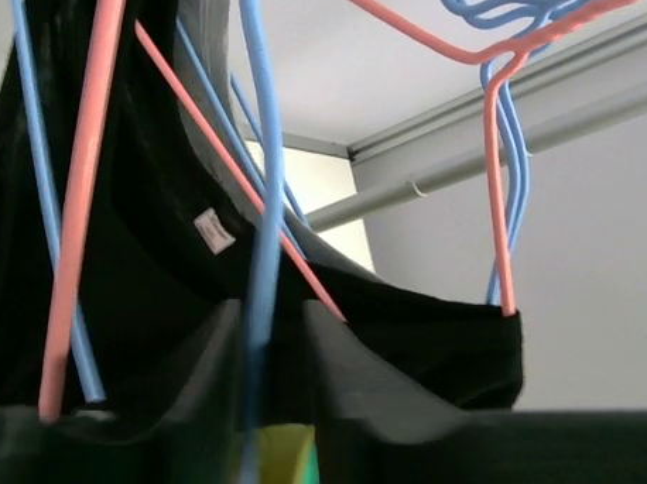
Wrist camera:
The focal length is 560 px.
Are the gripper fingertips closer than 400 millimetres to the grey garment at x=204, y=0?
Yes.

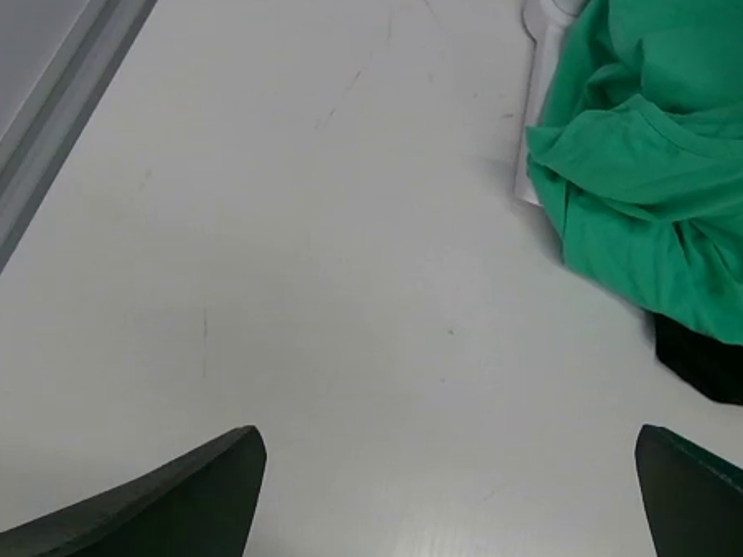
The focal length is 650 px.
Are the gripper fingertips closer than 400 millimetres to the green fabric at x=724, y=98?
Yes.

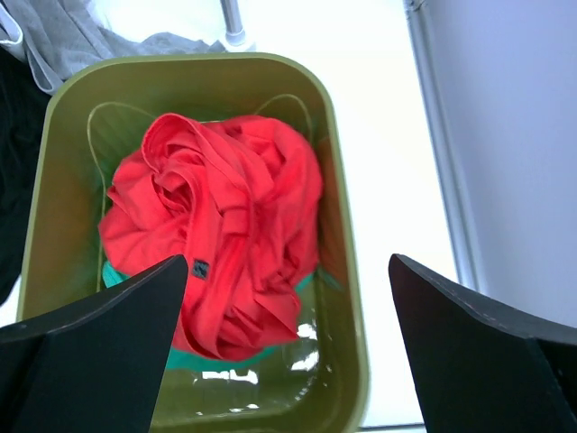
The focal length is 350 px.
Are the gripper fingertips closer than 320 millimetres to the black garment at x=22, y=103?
No.

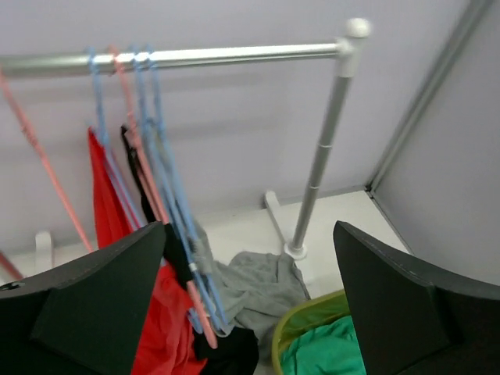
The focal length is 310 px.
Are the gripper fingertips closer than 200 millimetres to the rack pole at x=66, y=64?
No.

